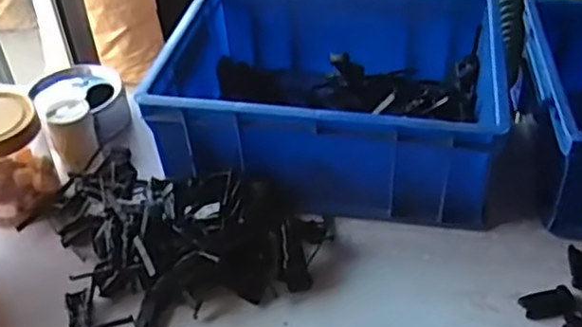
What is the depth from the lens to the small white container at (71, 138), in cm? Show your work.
Edge pixels: (61, 100), (84, 171)
Physical size parallel to the image plane: about 7.8 cm
Size in the image = sqrt((84 - 61)^2 + (171 - 100)^2) = 75 px
Focal length: about 660 px
Distance from the camera = focal length * physical size / size in the image = 660 * 7.8 / 75 = 68.6 cm
